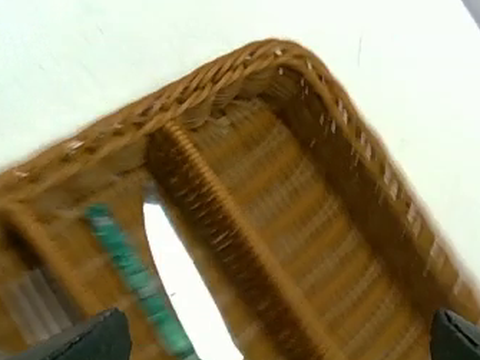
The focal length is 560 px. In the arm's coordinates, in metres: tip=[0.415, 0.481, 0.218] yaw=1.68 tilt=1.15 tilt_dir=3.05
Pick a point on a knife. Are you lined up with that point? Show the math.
Knife: pixel (199, 321)
Where the gripper would land, going straight down: (155, 354)
Gap right in the image ≈ 0.025 m
Gap up in the image ≈ 0.020 m
Image right, in the arm's axes = (cos(yaw), sin(yaw)) = (cos(1.68), sin(1.68)) = (-0.109, 0.994)
Image up, in the arm's axes = (-sin(yaw), cos(yaw)) = (-0.994, -0.109)
Move = gap right × image right + gap up × image up = 0.025 × (-0.109, 0.994) + 0.020 × (-0.994, -0.109) = (-0.023, 0.023) m
New position = tip + move = (0.415, 0.481) + (-0.023, 0.023) = (0.392, 0.504) m
Distance to move = √((-0.023)² + 0.023²) = 0.033 m
Lined up (within 0.02 m)? 0.033 ≥ 0.02, so no
